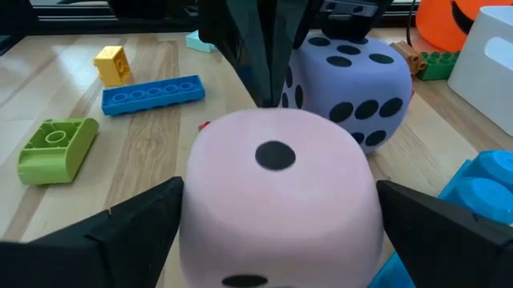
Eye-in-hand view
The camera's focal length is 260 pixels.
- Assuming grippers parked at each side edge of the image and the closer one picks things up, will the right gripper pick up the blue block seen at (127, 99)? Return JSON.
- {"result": "no"}
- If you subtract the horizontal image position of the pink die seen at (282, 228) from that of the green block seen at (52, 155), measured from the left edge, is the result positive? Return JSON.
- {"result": "no"}
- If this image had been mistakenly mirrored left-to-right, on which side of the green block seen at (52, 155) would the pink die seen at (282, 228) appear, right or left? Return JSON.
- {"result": "left"}
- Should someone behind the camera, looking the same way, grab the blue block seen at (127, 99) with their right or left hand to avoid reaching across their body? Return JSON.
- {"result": "left"}
